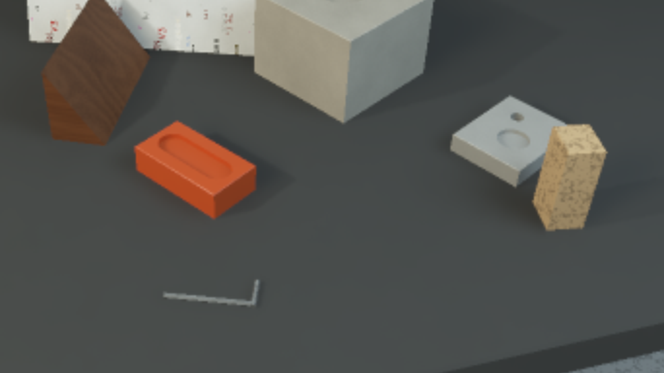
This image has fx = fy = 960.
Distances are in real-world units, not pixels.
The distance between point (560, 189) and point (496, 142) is 3.0 inches.
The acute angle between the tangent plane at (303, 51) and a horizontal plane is 90°.
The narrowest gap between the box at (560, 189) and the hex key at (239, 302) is 7.0 inches.
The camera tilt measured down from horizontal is 40°.
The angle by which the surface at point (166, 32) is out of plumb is 15°.
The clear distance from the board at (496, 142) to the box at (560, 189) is 0.7 inches.
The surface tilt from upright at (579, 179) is 0°.
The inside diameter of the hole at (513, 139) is 0.8 inches.
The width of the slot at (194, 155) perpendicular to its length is 0.7 inches.
